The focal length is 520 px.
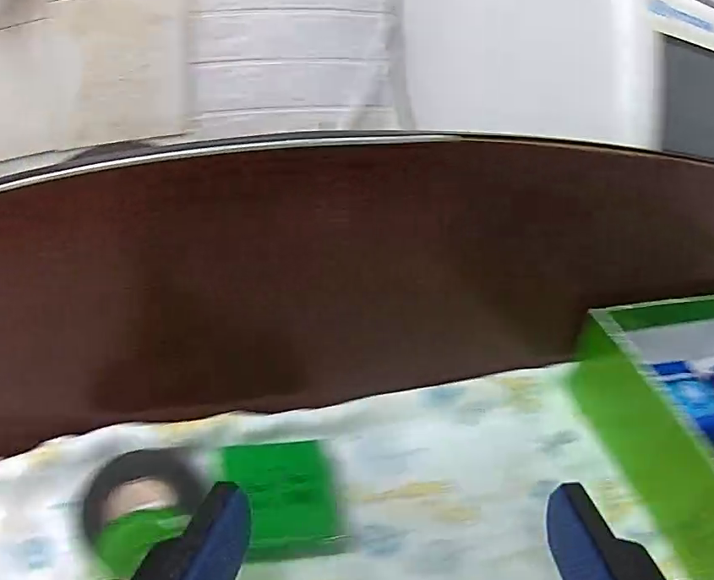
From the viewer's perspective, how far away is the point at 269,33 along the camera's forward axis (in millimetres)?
647

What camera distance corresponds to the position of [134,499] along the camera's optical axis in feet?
0.745

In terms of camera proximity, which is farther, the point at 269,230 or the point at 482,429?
the point at 482,429

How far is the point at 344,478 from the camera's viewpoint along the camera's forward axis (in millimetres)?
266

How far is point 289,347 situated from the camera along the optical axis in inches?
10.14

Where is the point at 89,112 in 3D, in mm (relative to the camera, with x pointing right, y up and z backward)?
(-370, 255, -621)

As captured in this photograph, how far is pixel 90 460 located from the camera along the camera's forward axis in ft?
0.786

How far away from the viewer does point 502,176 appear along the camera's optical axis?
237 millimetres

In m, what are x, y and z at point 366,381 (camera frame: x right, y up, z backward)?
(0.005, -0.051, -0.285)

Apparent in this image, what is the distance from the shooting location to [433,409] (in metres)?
0.296

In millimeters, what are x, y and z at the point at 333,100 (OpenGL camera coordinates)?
(-39, 282, -733)

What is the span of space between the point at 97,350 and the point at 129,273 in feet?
0.151

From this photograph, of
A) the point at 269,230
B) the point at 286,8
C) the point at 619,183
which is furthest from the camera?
the point at 286,8

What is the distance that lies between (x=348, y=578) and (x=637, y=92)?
33.1 cm

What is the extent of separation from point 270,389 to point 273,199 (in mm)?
106

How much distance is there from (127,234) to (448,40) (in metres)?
0.417

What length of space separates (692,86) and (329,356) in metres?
0.311

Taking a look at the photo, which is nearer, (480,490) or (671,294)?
(480,490)

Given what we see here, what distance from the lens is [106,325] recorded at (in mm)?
222

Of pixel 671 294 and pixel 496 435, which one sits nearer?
pixel 496 435

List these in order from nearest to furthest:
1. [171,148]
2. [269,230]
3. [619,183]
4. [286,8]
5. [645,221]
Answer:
[171,148], [269,230], [619,183], [645,221], [286,8]

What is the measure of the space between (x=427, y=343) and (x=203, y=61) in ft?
1.837

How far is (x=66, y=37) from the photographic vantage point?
548mm
